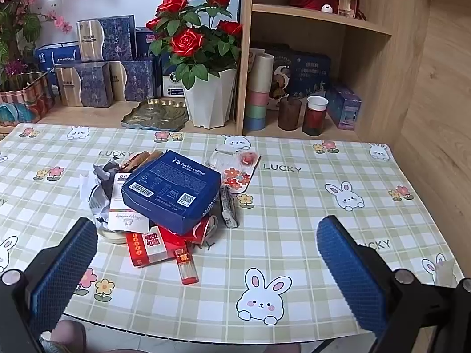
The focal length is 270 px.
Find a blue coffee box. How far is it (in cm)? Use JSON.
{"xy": [173, 189], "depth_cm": 43.6}
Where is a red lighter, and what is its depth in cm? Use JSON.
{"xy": [187, 267], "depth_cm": 39.5}
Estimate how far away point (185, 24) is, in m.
0.654
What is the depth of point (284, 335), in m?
0.299
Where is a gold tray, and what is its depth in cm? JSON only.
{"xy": [154, 115], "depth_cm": 90.9}
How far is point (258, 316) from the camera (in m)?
0.328
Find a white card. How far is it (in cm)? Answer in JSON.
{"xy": [126, 216], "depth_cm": 41.9}
